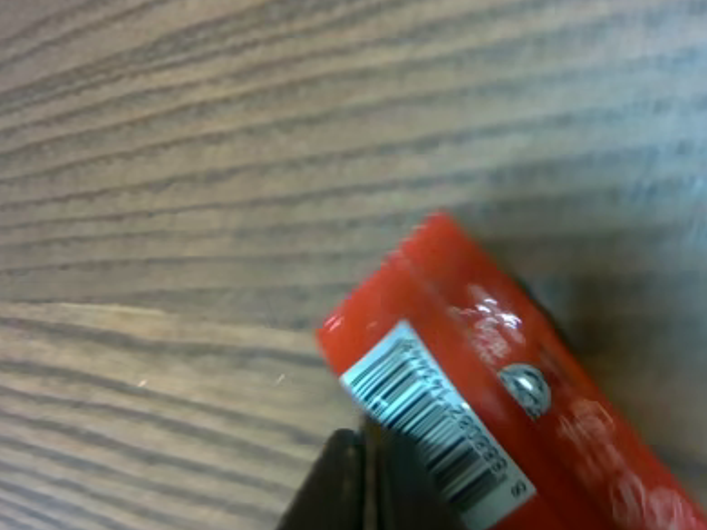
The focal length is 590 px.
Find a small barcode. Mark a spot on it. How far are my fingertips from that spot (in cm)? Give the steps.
Where the fingertips would meet: at (374, 462), depth: about 9.5 cm
Small barcode: at (399, 383), depth: about 8.9 cm
Forward = object depth - fingertip depth = 8.9 - 9.5 = -0.6 cm
Right of the fingertips: about 0.4 cm
Down from the fingertips: about -1.4 cm
Straight-line distance = sqrt(forward^2 + right^2 + down^2) = sqrt((-0.6)^2 + 0.4^2 + (-1.4)^2) = 1.6 cm
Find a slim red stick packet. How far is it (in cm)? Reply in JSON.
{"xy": [450, 360], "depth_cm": 8.7}
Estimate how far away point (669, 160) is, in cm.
9.3
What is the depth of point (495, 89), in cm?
10.3
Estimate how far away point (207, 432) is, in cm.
11.8
